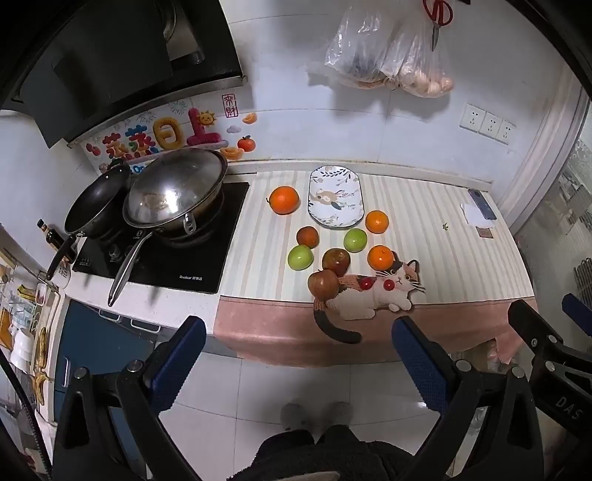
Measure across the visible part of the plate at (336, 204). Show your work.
True size: about 15.9 cm
Edge pixels: (308, 196), (362, 196)
Size in pixels = 362 - 308 = 54 px
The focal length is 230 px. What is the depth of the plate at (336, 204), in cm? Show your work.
Distance = focal length * true size / size in pixels = 230 * 15.9 / 54 = 67.7 cm
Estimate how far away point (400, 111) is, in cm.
53.4
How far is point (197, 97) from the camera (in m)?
0.522
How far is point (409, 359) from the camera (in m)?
0.084
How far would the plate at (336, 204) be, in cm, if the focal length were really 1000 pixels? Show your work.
Distance = focal length * true size / size in pixels = 1000 * 15.9 / 54 = 294.4 cm
